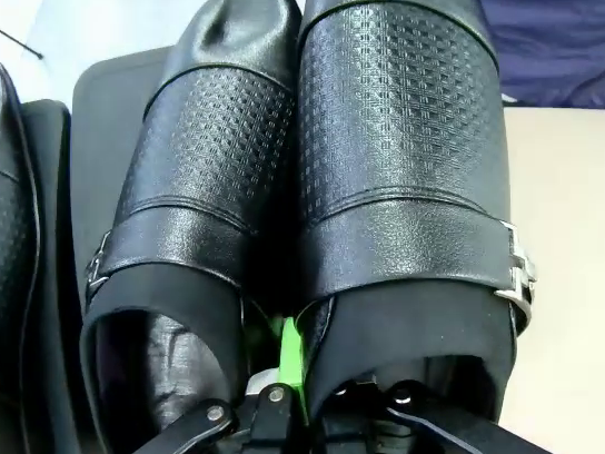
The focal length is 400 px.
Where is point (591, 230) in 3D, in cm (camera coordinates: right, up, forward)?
(25.6, -0.3, 29.4)

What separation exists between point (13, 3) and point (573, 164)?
2121 millimetres

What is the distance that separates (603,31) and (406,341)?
355 mm

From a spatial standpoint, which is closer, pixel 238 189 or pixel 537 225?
pixel 238 189

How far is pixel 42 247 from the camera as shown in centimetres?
19.2

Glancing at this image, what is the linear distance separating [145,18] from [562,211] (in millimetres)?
1440

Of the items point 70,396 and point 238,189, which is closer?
point 238,189

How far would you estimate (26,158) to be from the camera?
18.2 centimetres

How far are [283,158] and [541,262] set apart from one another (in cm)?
25.5

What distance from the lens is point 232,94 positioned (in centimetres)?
13.6

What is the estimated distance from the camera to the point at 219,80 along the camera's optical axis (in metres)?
0.14

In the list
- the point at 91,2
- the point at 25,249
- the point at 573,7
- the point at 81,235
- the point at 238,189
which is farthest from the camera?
the point at 91,2

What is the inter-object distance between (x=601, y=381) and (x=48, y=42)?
1811 mm

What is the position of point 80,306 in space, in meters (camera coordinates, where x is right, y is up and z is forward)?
(-0.128, -0.046, 0.205)

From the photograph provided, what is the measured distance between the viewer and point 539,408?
0.839ft

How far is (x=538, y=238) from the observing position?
0.29 meters

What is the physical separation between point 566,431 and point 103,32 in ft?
5.38

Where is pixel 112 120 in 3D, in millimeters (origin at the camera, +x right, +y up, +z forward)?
(-105, 59, 201)

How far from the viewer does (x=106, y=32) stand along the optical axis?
124.7 centimetres

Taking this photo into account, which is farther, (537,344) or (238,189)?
(537,344)

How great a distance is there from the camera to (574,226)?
29.5 cm

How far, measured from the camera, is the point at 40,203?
7.45 inches

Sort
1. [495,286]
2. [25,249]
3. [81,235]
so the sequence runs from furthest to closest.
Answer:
[81,235]
[25,249]
[495,286]
